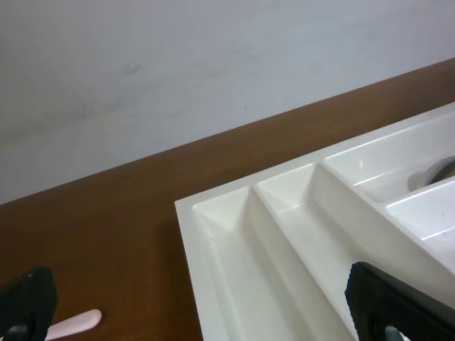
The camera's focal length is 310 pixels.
Should you shift left or right to be lined up with the tray at pixel (x=321, y=213)? Answer: right
How far does the spoon at pixel (x=454, y=165) sit from the gripper fingertips? Answer: 15.5 in
Is the tray at pixel (x=321, y=213) still farther away than 4 in along the line the tool tip is pointing? Return a boolean. Answer: true
